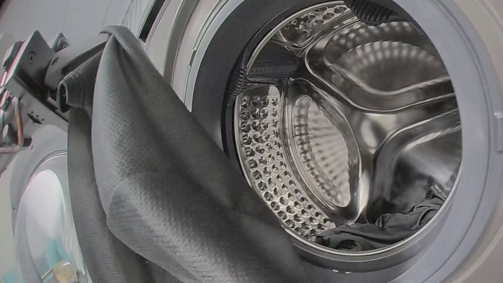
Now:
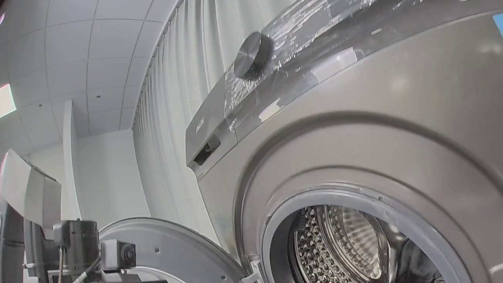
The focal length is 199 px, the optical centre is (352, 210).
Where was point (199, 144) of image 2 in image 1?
[149, 10]
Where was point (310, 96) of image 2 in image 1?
out of view
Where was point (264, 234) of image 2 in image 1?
[189, 80]
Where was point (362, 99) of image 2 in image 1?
out of view
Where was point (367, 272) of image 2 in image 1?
[333, 196]
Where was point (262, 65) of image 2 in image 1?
out of view
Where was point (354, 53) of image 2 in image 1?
out of view
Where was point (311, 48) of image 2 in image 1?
out of view
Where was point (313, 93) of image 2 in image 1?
out of view
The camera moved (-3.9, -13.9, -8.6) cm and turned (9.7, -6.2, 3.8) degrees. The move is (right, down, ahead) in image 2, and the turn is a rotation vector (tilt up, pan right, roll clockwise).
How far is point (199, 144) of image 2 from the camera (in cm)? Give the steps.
In image 1: (149, 10)
Lens distortion: too large to triangulate
Depth by eye ~ 28.7 cm
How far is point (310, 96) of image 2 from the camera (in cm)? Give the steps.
In image 1: out of view, so can't triangulate
Depth by eye ~ 17.3 cm
